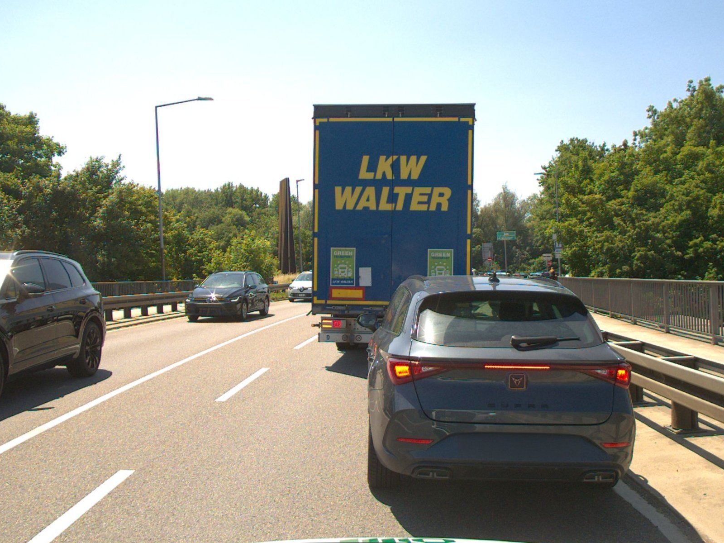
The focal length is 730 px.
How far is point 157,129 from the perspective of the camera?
3232 centimetres

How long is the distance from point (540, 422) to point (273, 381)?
6.41m

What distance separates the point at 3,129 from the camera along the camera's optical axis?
32.6 meters

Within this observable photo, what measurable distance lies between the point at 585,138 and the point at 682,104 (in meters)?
9.06

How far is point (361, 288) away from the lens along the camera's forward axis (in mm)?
11687

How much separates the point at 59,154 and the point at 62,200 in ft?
22.2

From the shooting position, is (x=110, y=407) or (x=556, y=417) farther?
(x=110, y=407)

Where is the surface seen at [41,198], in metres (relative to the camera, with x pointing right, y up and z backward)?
(-13.54, 2.92, -30.82)

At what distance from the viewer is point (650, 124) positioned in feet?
215

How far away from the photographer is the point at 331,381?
10193 millimetres

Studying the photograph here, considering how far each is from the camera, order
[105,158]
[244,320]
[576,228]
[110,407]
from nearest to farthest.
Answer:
[110,407] < [244,320] < [105,158] < [576,228]

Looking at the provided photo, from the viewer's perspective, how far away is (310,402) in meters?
8.47

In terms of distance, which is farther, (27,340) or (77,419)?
(27,340)

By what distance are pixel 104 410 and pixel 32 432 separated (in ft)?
3.86

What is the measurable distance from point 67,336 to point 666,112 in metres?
63.0

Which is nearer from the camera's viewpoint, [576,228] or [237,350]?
[237,350]

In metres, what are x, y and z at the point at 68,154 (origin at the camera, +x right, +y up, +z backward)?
(-14.61, 5.55, -36.19)

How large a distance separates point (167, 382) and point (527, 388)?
22.2ft

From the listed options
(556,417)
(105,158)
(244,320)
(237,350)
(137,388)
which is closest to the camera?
(556,417)

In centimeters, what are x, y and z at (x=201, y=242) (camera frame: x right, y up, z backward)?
(-1036, 180, -4704)

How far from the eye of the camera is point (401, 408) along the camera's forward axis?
4300 millimetres

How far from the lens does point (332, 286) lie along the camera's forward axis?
37.7ft

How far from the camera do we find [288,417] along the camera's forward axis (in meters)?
7.59
